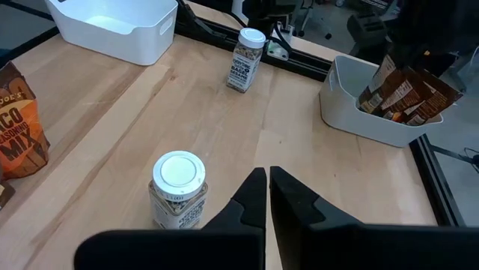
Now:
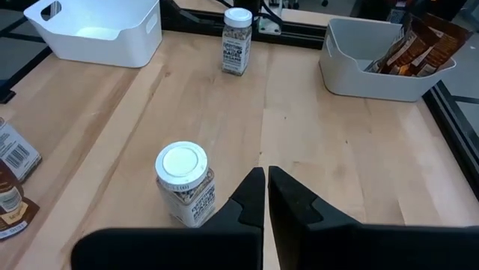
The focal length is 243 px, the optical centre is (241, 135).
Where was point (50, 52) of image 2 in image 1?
[57, 32]
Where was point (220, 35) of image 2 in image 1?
[231, 50]
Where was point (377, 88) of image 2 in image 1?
[370, 129]
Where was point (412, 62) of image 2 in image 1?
[405, 111]
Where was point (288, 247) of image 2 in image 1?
on the gripper
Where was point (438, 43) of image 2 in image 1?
[430, 99]
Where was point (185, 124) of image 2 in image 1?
[183, 130]
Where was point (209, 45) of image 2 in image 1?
[218, 57]
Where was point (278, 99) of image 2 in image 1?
[276, 122]
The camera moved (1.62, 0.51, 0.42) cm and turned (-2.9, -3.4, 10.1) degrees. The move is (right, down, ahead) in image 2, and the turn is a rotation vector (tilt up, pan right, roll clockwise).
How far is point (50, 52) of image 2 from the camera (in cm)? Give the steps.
Same point in image 1: (57, 32)
Lens distortion: small
Without the rotation = (57, 32) rotated by (2.9, 3.4, -10.1) degrees = (60, 54)
Disparity in x = 60 - 50 = 10 px
Pixels from centre = 60 - 241 = -181 px
Depth = (focal length * move right - pixels from centre * move ahead) / disparity = (243 * 1.62 - (-181) * 0.42) / 10 = (393.66 - (-76.02)) / 10 = 469.68 / 10 = 47.0 cm
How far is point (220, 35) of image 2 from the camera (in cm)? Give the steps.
Same point in image 1: (231, 50)
Lens distortion: small
Without the rotation = (231, 50) rotated by (2.9, 3.4, -10.1) degrees = (229, 38)
Disparity in x = 229 - 220 = 9 px, too small to triangulate
Depth by eye ≈ 54.0 cm
